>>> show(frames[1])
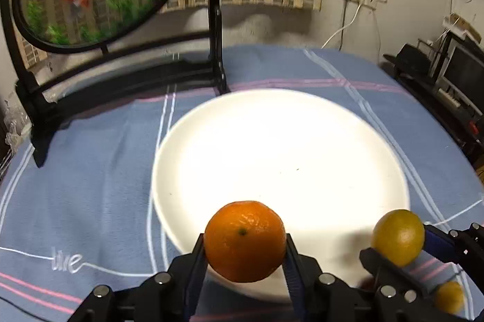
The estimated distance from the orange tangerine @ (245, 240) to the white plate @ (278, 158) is 14.9 cm.
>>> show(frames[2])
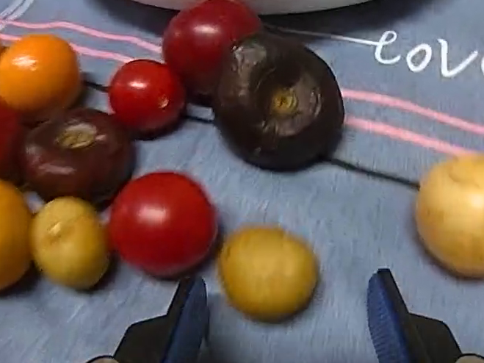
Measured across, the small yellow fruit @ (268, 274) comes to 2.9 cm.
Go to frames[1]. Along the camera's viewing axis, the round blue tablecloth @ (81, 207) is 18.8 cm out.
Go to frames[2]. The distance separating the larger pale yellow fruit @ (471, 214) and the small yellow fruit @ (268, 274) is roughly 5.9 cm.
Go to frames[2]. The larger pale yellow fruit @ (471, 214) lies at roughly 11.9 cm from the camera.
